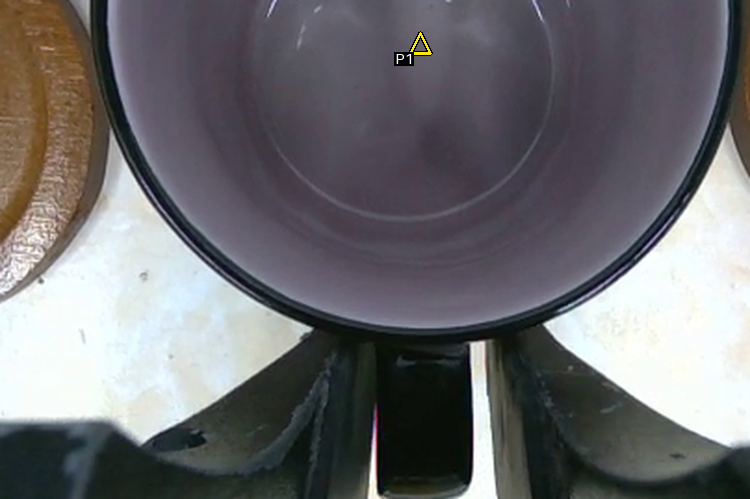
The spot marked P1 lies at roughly 15.4 centimeters from the camera.
